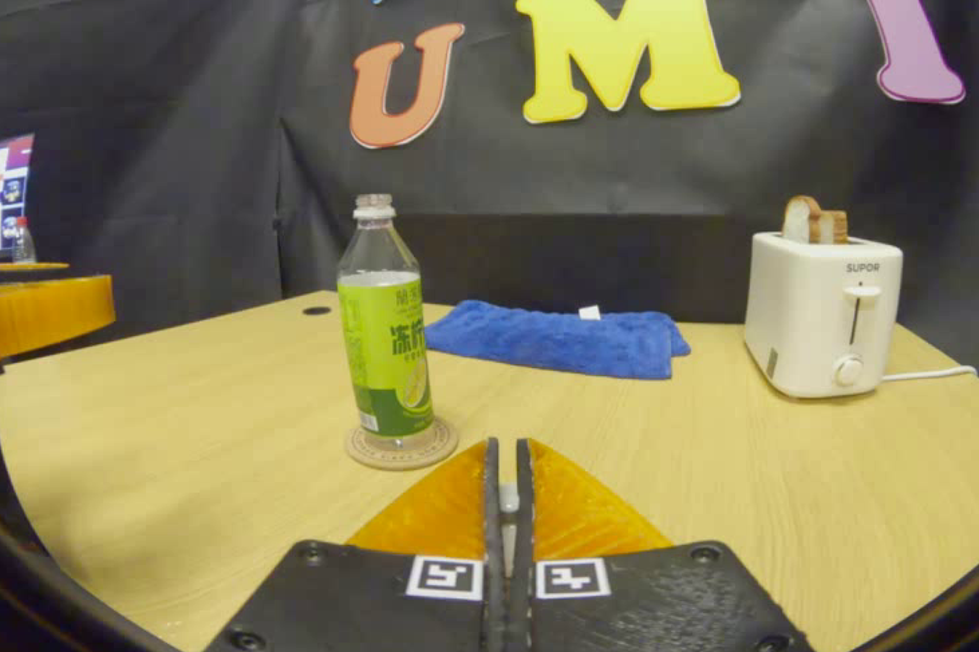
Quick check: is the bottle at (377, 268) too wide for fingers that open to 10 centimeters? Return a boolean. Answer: False
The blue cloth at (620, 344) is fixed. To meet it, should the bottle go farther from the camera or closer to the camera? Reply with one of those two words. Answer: farther
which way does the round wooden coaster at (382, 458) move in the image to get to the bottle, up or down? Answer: up
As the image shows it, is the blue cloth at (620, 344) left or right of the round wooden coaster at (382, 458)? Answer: right
